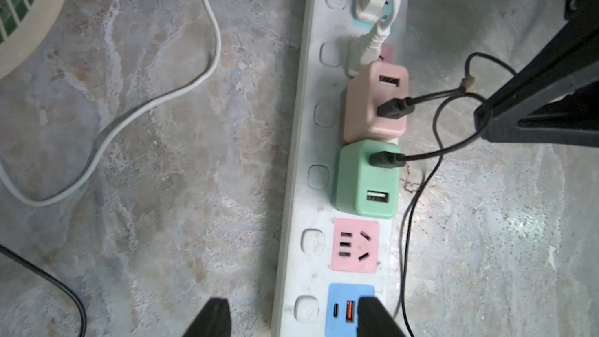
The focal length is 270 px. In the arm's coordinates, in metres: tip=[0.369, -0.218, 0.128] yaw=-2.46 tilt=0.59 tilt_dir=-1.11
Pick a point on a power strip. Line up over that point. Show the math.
Power strip: at (308, 144)
Where the gripper would land: (272, 240)
Gap right in the picture ≈ 0.022 m
Gap up in the picture ≈ 0.066 m
Picture right, in the arm's axes = (cos(yaw), sin(yaw)) = (cos(-2.46), sin(-2.46)) = (-0.777, -0.630)
Picture up, in the arm's axes = (-sin(yaw), cos(yaw)) = (0.630, -0.777)
Move = gap right * picture right + gap up * picture up = 0.022 * (-0.777, -0.630) + 0.066 * (0.630, -0.777) = (0.024, -0.065) m
Target = tip + move = (0.369, -0.218) + (0.024, -0.065) = (0.393, -0.283) m
Distance to move = sqrt(0.024^2 + (-0.065)^2) = 0.069 m
Lined up already (within 0.02 m)? 0.069 >= 0.02, so no
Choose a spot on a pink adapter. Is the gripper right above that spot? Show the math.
Pink adapter: at (373, 102)
Where the gripper would land: (272, 240)
Gap right in the picture ≈ 0.052 m
Gap up in the picture ≈ 0.083 m
Picture right, in the arm's axes = (cos(yaw), sin(yaw)) = (cos(-2.46), sin(-2.46)) = (-0.777, -0.630)
Picture up, in the arm's axes = (-sin(yaw), cos(yaw)) = (0.630, -0.777)
Move = gap right * picture right + gap up * picture up = 0.052 * (-0.777, -0.630) + 0.083 * (0.630, -0.777) = (0.012, -0.097) m
Target = tip + move = (0.369, -0.218) + (0.012, -0.097) = (0.381, -0.315) m
Distance to move = sqrt(0.012^2 + (-0.097)^2) = 0.098 m
Lined up (within 0.02 m)? 0.098 >= 0.02, so no
